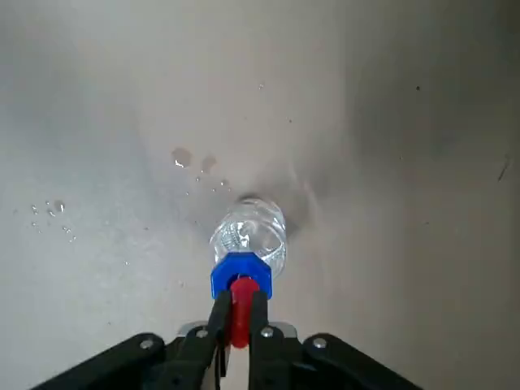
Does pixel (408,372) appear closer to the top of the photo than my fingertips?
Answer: no
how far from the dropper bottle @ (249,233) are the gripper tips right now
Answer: approximately 2.4 in
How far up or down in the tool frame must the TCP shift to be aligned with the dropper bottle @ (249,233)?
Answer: 0.9 in up
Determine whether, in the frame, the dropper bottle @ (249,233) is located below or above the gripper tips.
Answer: above
